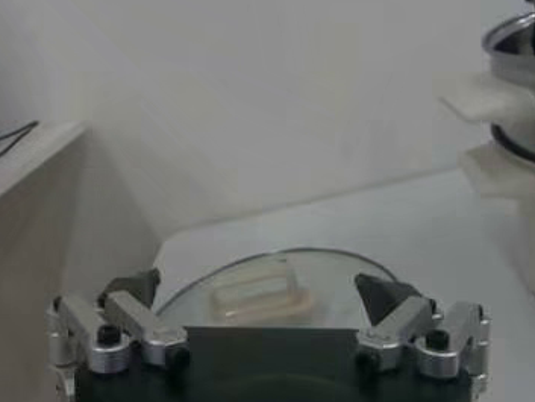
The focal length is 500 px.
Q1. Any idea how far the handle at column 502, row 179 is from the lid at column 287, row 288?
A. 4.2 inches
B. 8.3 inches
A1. B

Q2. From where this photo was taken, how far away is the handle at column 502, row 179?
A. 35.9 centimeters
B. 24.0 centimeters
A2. A

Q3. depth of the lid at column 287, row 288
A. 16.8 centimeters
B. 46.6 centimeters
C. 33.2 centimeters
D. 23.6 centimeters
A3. B

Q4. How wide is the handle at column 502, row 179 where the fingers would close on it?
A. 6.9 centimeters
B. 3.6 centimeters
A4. B

